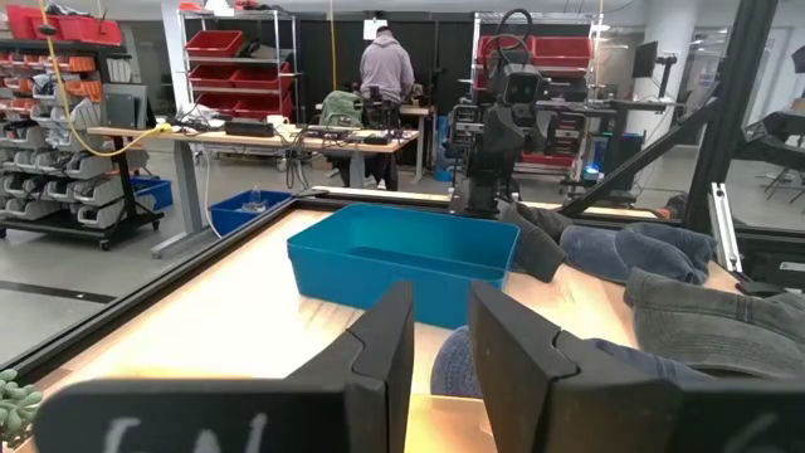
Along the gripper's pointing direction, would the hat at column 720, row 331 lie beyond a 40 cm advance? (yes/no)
No

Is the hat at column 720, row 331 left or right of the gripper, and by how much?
Relative to the jaws, the side-to-side position of the hat at column 720, row 331 is 0.275 m to the right.

